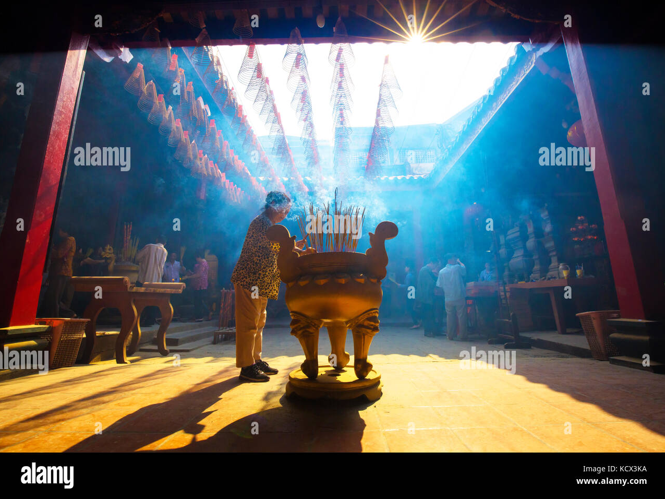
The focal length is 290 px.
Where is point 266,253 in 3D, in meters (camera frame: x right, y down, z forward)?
(-0.63, 0.04, 2.77)

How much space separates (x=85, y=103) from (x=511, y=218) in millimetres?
10935

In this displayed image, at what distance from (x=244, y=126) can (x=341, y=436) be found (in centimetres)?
551

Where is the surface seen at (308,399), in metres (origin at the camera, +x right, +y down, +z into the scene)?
(-0.15, 0.96, 1.87)

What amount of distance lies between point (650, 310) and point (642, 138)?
274 cm

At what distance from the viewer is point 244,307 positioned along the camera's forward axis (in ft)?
8.68

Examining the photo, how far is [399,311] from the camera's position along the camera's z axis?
10340 mm

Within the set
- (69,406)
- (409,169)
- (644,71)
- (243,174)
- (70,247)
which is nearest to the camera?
(69,406)

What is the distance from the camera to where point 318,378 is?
6.39 feet

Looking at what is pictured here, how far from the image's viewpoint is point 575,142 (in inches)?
192

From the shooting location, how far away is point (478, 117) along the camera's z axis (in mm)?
6240

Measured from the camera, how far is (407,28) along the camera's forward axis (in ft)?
12.9

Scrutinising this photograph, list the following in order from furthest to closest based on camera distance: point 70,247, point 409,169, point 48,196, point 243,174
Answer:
point 409,169, point 243,174, point 70,247, point 48,196

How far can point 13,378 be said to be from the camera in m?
2.68

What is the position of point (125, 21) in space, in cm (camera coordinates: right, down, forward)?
(-257, -282, 363)

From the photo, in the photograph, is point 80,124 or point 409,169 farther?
point 409,169

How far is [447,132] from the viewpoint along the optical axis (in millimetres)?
12767

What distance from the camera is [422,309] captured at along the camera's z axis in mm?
6873

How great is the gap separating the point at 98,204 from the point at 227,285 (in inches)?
172

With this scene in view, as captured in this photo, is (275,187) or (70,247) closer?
(70,247)

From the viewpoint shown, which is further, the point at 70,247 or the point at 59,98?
the point at 70,247

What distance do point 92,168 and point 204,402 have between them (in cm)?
868
